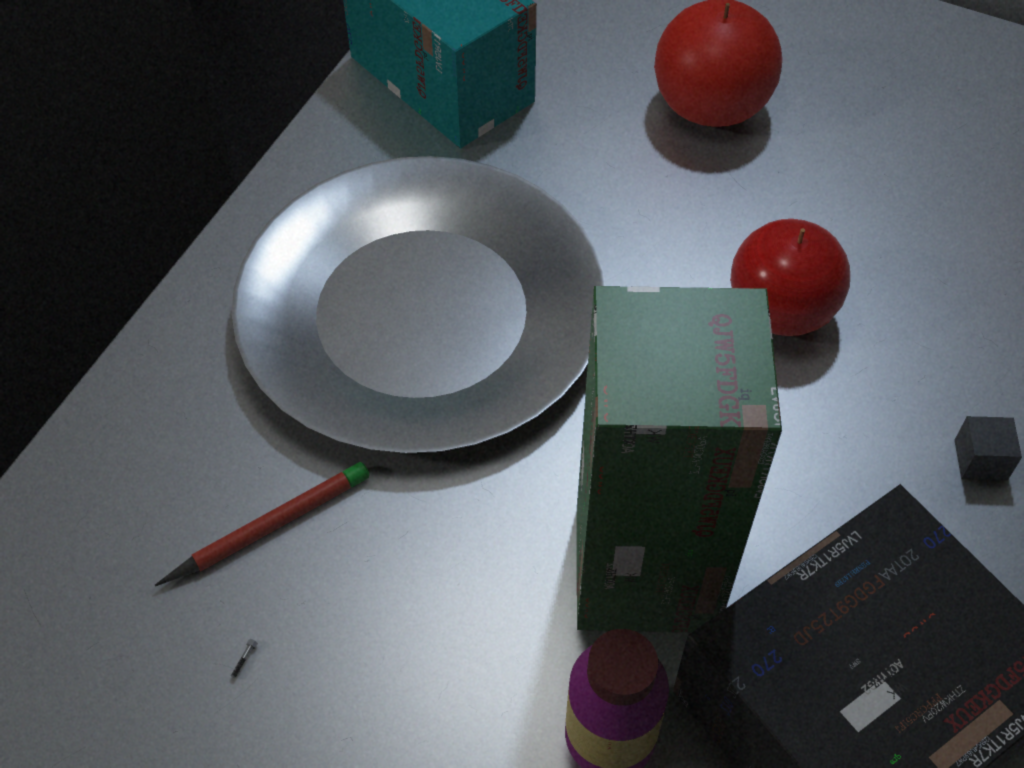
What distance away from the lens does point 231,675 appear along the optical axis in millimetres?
654

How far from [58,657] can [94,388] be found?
0.164 metres

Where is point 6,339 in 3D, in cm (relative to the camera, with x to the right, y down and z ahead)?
(-48.9, -4.3, 127.6)

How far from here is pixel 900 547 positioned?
0.620 metres

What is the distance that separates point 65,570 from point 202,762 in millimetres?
133

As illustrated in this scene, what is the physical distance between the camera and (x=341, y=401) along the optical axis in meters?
0.737

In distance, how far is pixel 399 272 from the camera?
797 millimetres

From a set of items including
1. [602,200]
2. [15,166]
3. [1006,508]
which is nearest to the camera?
[1006,508]

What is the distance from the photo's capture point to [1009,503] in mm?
712

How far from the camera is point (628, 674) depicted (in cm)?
56.3

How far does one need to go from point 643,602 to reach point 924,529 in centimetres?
13.8

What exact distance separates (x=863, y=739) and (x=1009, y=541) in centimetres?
18.6

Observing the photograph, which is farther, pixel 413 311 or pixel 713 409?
pixel 413 311

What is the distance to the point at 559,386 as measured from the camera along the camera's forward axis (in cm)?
73.1

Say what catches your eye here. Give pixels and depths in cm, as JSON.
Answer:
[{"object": "box", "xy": [672, 452], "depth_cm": 52.5}, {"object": "bolt", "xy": [245, 655], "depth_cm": 66.0}]

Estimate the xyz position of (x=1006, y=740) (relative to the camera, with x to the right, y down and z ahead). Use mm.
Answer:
(213, 154, 568)

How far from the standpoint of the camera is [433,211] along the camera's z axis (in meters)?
0.819

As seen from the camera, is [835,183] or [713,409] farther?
[835,183]
